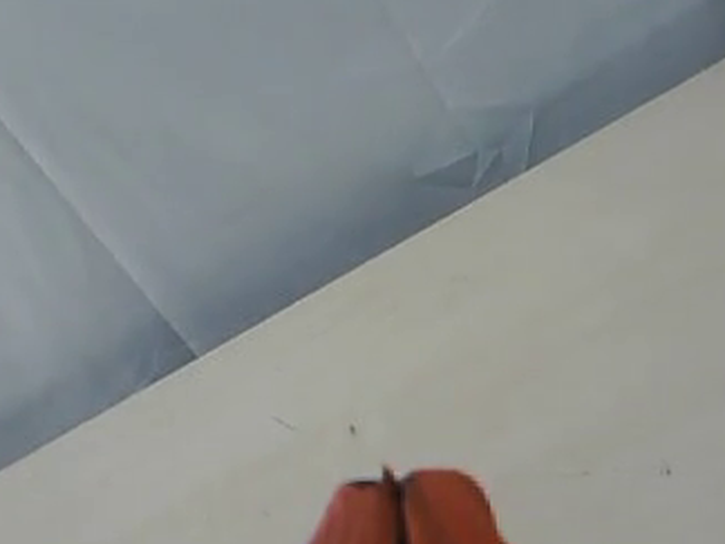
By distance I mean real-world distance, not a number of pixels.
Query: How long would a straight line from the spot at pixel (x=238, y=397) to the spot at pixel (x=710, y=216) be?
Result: ~0.287 meters
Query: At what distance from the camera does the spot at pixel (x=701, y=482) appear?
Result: ~0.411 meters
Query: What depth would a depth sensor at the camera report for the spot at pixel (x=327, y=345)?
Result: ~0.649 meters
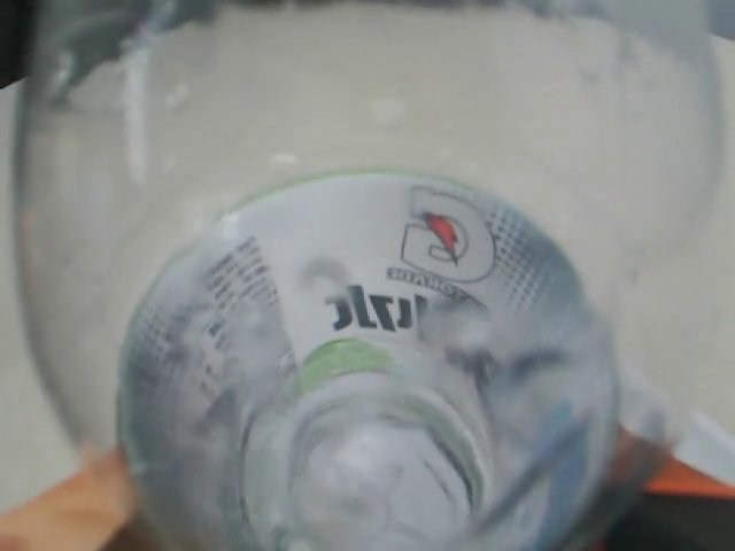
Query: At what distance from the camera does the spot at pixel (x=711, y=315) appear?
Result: ~0.336 meters
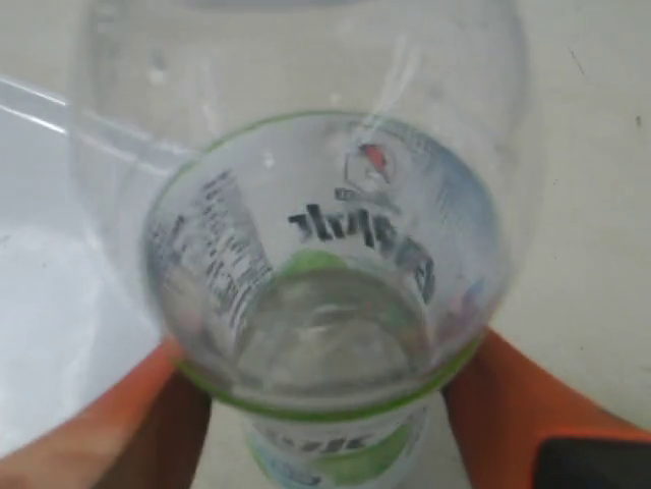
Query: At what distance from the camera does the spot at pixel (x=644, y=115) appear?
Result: ~0.321 meters
